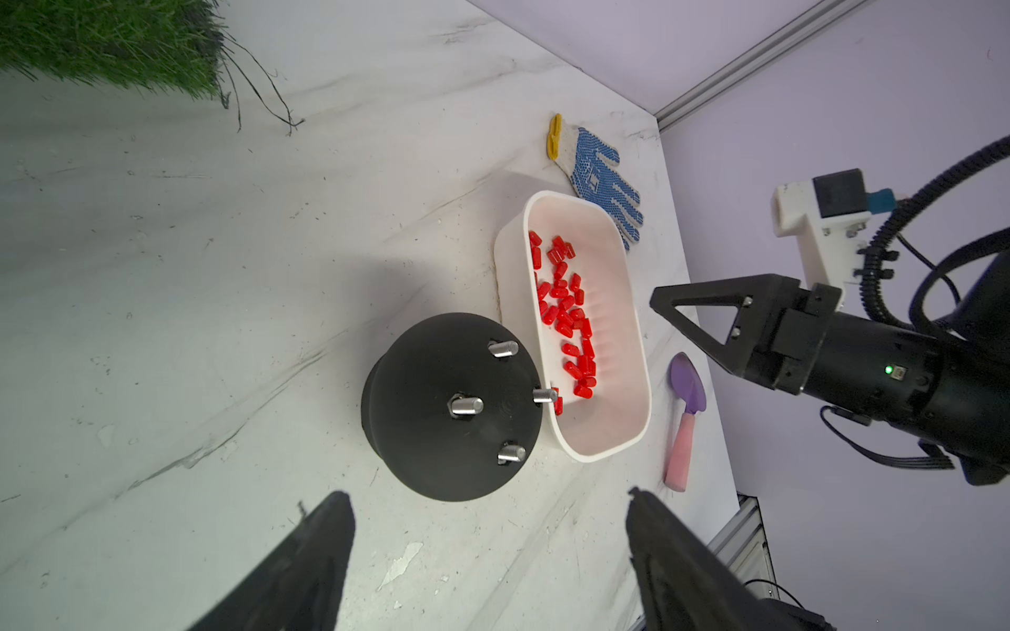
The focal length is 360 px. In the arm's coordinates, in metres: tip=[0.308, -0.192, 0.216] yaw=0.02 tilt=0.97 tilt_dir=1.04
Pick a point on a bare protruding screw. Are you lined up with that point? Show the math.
Bare protruding screw: pixel (503, 349)
Spot straight below the gripper: (323, 463)
Offset right in the picture ≈ 0.064 m
Offset up in the picture ≈ 0.064 m
Picture right, in the arm's axes = (cos(yaw), sin(yaw)) = (cos(0.02), sin(0.02)) = (1.000, 0.020)
Picture up, in the arm's axes = (-sin(yaw), cos(yaw)) = (-0.020, 1.000)
Move = offset right × picture right + offset up × picture up = 0.064 × (1.000, 0.020) + 0.064 × (-0.020, 1.000) = (0.063, 0.065) m
Goal = tip + move = (0.308, -0.192) + (0.063, 0.065) = (0.371, -0.127) m
Length of the move = √(0.063² + 0.065²) = 0.091 m
Lined up (within 0.02 m)? 0.091 ≥ 0.02, so no
